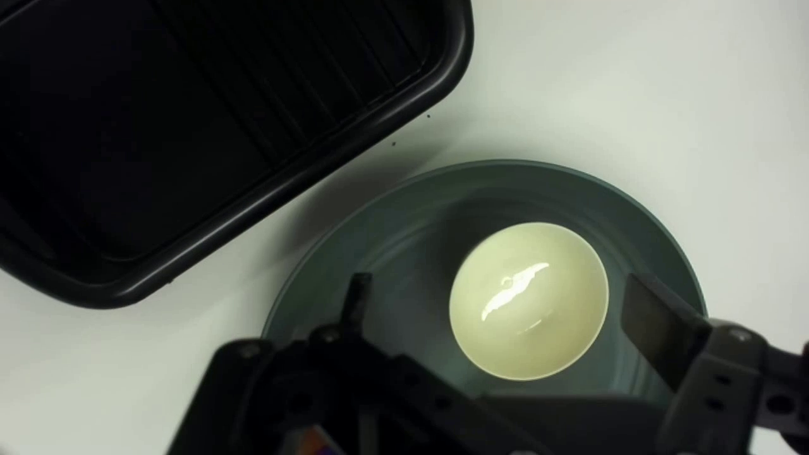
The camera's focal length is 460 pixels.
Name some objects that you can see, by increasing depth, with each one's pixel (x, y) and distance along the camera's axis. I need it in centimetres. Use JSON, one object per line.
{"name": "black tray", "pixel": [139, 138], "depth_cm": 23.3}
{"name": "white bowl", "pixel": [529, 299], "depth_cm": 24.8}
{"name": "green plate", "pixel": [413, 238], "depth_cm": 25.2}

